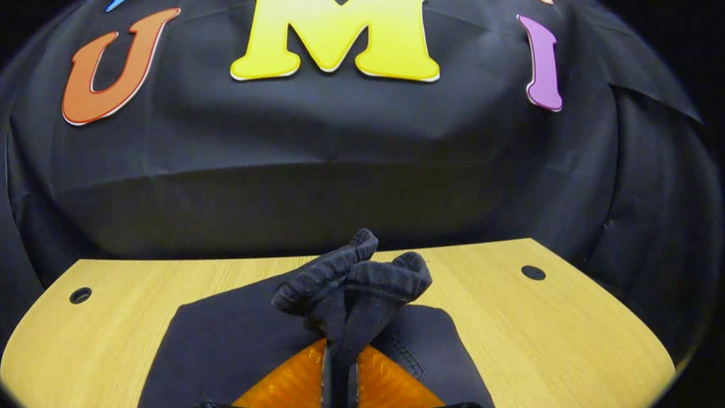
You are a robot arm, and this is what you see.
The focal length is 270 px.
(1) distance camera pixel [228, 76]
Solution: 32.8 cm
(2) Is pixel [187, 160] at less than 52 cm from the camera? Write 1 for yes and 0 for no.
Solution: 1
(3) Which one's nearer, pixel [440, 59] or pixel [503, 232]?
Solution: pixel [440, 59]
